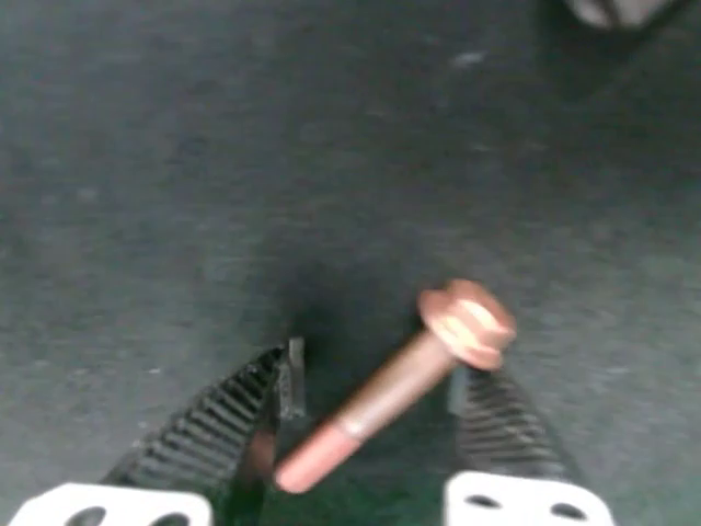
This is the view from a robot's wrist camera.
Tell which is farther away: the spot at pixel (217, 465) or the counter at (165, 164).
My answer is the counter at (165, 164).
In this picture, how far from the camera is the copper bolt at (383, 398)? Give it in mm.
It's about 119 mm away.
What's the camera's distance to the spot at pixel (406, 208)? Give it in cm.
10.6 cm from the camera.
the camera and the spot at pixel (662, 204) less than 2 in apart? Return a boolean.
False
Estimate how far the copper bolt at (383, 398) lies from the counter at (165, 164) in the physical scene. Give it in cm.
The distance is about 7.3 cm.
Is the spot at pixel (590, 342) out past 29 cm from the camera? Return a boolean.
False
